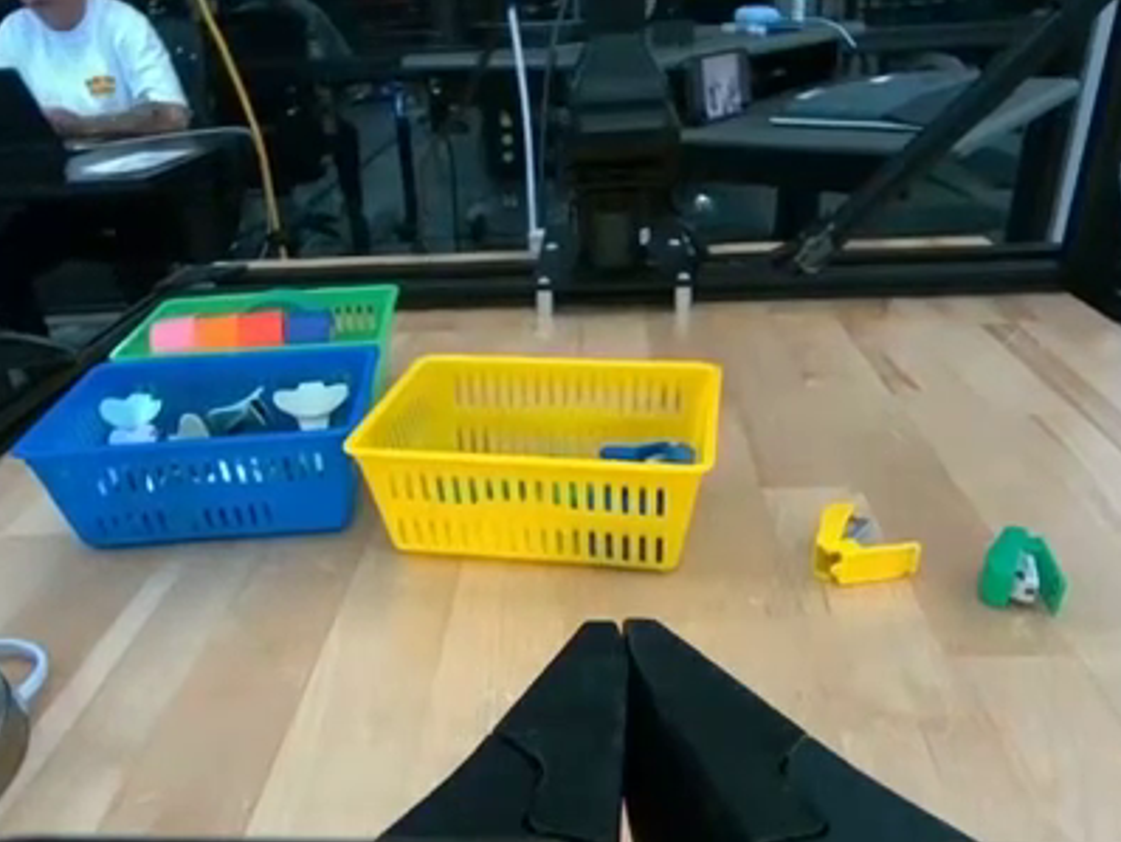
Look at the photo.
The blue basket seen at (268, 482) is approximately 13.8 cm in width.
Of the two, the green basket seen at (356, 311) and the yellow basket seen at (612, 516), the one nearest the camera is the yellow basket.
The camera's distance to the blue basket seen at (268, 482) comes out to 40.8 cm.
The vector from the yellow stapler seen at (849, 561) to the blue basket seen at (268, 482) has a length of 25.0 cm.
